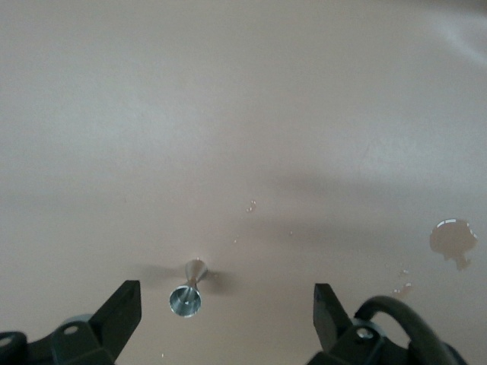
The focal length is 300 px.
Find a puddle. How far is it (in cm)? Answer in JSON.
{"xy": [452, 239], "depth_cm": 55.7}
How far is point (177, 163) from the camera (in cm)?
52.2
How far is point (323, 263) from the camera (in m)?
0.553
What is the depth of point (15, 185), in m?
0.516
